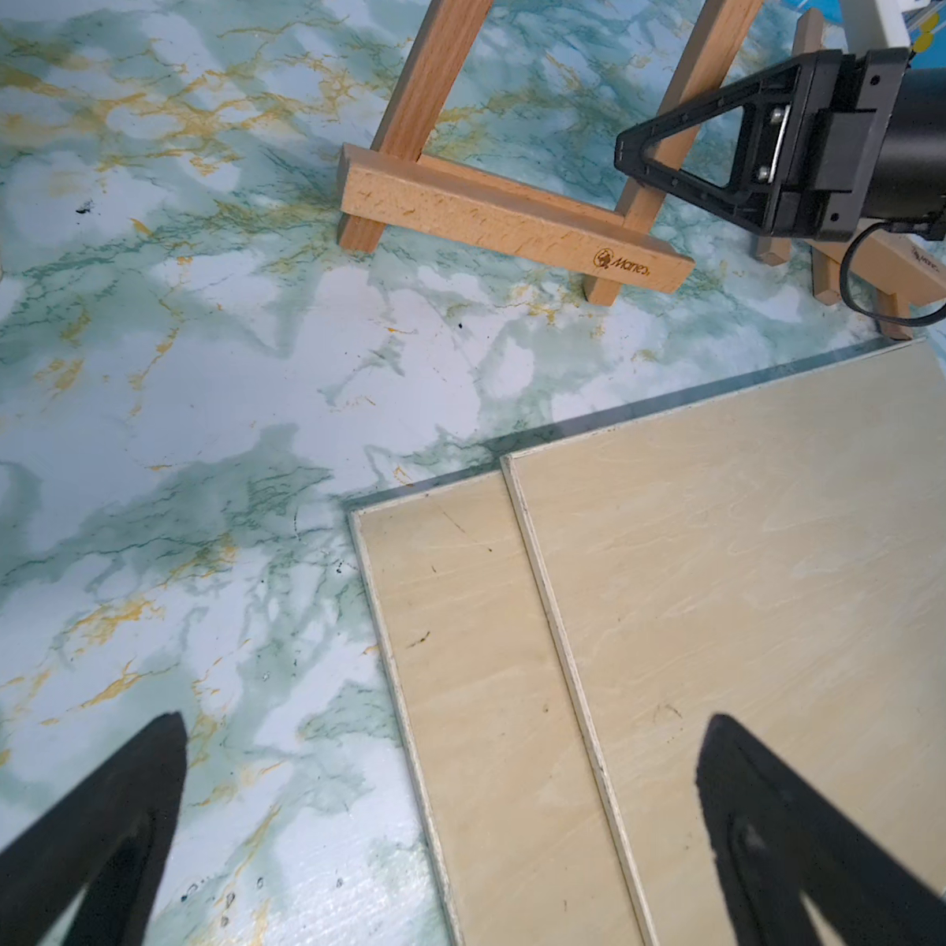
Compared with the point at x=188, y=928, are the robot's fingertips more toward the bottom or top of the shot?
top
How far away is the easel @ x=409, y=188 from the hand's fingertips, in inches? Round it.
8 in
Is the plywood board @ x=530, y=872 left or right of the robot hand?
right
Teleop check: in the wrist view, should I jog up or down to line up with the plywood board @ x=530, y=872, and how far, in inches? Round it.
7 in down
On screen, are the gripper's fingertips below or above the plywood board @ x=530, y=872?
above
